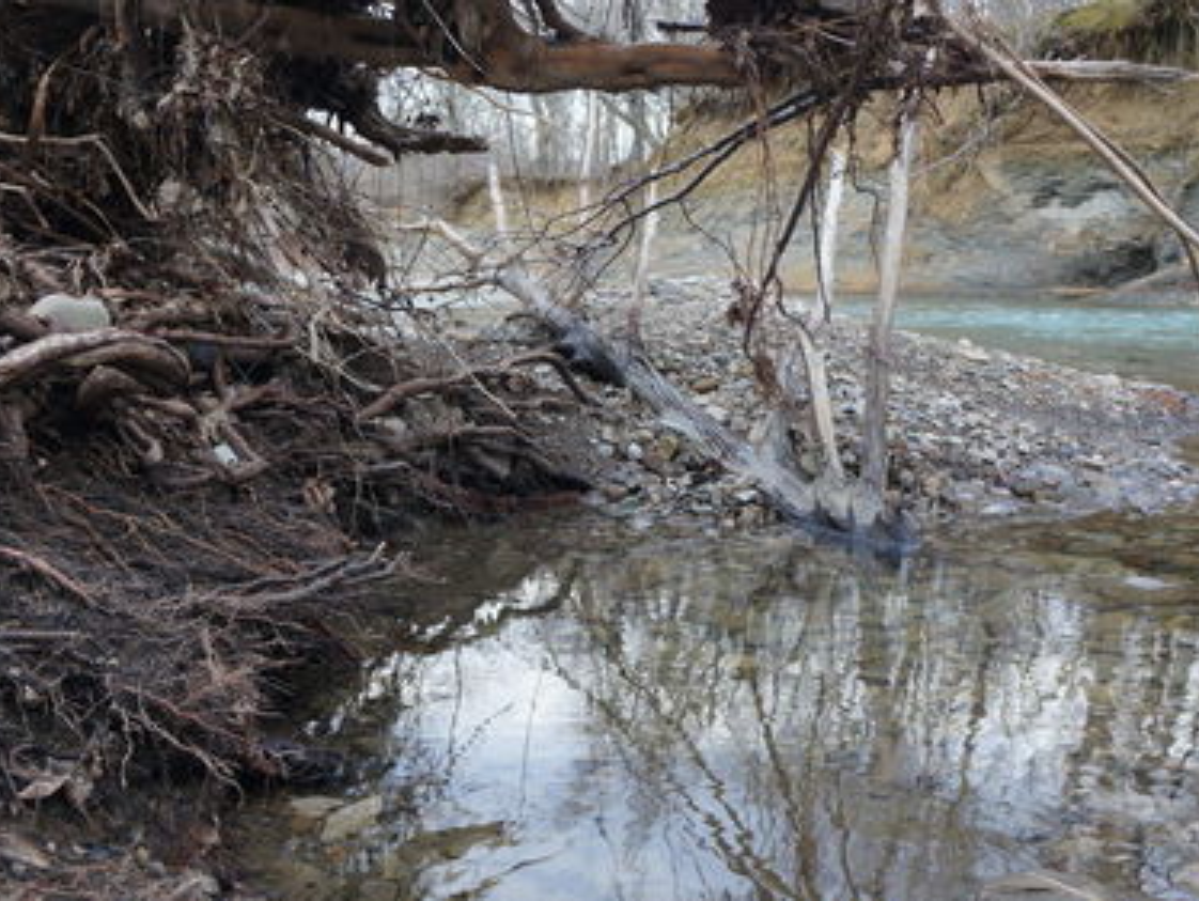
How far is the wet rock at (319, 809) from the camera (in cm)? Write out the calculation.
Endpoints: (286, 804), (344, 804)
Physical size ~ 14.8 cm
Size in the image = 344 - 286 = 58 px
Focal length ~ 1190 px
Depth = focal length * physical size / size in the image = 1190 * 14.8 / 58 = 303.7 cm
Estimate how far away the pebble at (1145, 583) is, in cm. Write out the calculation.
Endpoints: (1123, 580), (1168, 585)
Physical size ~ 19.5 cm
Size in the image = sqrt((1168 - 1123)**2 + (585 - 580)**2) = 45 px
Depth = focal length * physical size / size in the image = 1190 * 19.5 / 45 = 515.7 cm
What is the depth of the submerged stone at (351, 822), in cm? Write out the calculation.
Endpoints: (319, 832), (384, 806)
Physical size ~ 17.4 cm
Size in the image = sqrt((384 - 319)**2 + (832 - 806)**2) = 70 px
Depth = focal length * physical size / size in the image = 1190 * 17.4 / 70 = 295.8 cm
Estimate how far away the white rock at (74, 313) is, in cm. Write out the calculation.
Endpoints: (28, 312), (110, 313)
Physical size ~ 30.7 cm
Size in the image = sqrt((110 - 28)**2 + (313 - 312)**2) = 82 px
Depth = focal length * physical size / size in the image = 1190 * 30.7 / 82 = 445.5 cm
